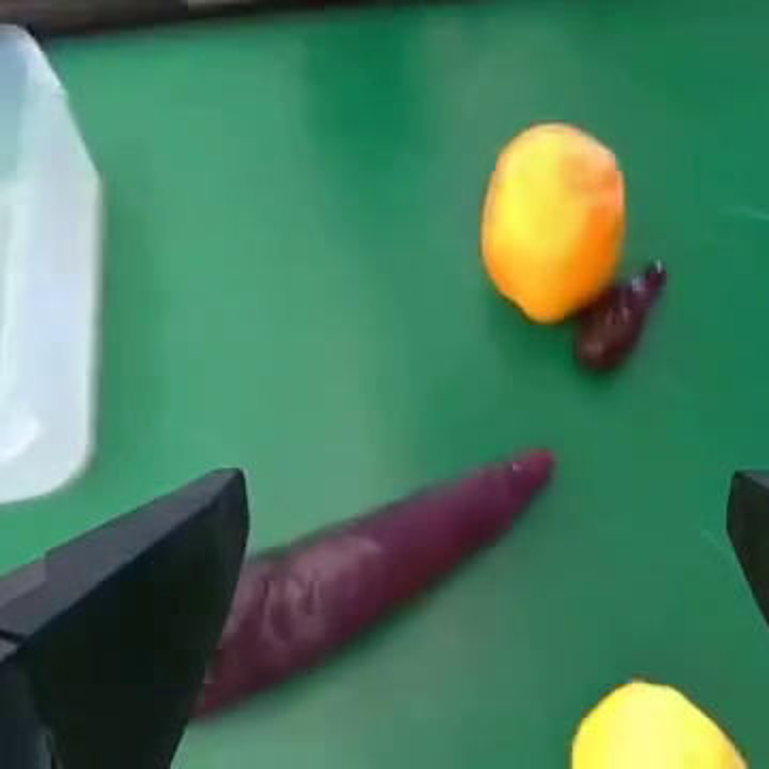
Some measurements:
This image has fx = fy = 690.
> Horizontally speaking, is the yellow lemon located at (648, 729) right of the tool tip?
yes
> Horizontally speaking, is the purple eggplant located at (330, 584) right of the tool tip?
no
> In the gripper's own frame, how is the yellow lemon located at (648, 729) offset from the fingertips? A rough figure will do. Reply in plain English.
The TCP reaches the yellow lemon located at (648, 729) after a tool-frame translation of 0.05 metres right, 0.09 metres down and 0.04 metres forward.
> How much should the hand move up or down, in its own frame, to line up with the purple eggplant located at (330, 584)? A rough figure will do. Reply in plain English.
The gripper's vertical error to the purple eggplant located at (330, 584), expressed in its own frame, is 0.07 metres down.
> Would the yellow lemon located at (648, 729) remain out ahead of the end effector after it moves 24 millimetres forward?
yes
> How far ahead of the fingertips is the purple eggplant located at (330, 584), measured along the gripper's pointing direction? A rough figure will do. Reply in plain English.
The fingertips would draw even with the purple eggplant located at (330, 584) after a forward move of 0.08 metres.
